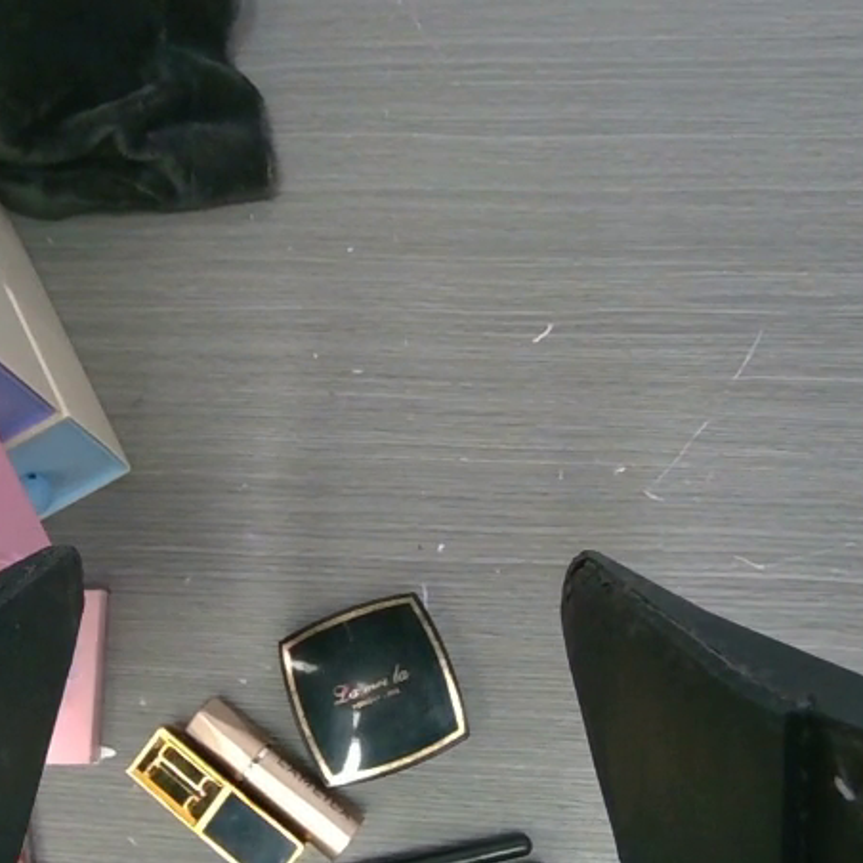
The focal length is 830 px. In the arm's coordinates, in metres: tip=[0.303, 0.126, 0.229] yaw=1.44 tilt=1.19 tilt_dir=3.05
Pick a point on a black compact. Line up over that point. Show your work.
Black compact: at (373, 688)
Spot straight below the gripper: (372, 659)
Gap right in the picture ≈ -0.001 m
Gap up in the picture ≈ -0.011 m
Picture right, in the arm's axes = (cos(yaw), sin(yaw)) = (cos(1.44), sin(1.44)) = (0.130, 0.991)
Picture up, in the arm's axes = (-sin(yaw), cos(yaw)) = (-0.991, 0.130)
Move = gap right * picture right + gap up * picture up = -0.001 * (0.130, 0.991) + (-0.011) * (-0.991, 0.130) = (0.011, -0.002) m
Goal = tip + move = (0.303, 0.126) + (0.011, -0.002) = (0.314, 0.124) m
Length of the move = sqrt(0.011^2 + (-0.002)^2) = 0.011 m
Lined up to begin with (within 0.02 m)? 0.011 < 0.02, so yes
